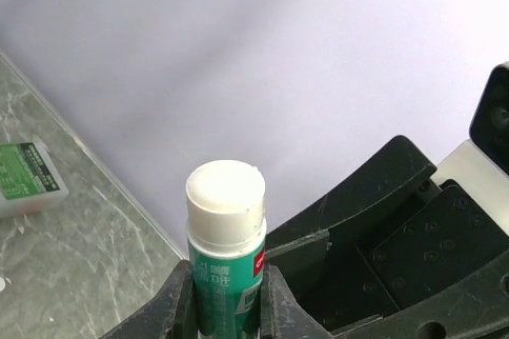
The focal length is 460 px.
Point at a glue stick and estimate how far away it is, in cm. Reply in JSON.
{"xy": [225, 184], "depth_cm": 9.8}
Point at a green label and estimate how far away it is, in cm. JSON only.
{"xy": [14, 162], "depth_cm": 56.2}
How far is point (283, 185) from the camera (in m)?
0.736
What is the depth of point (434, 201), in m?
0.193
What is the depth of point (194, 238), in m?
0.104
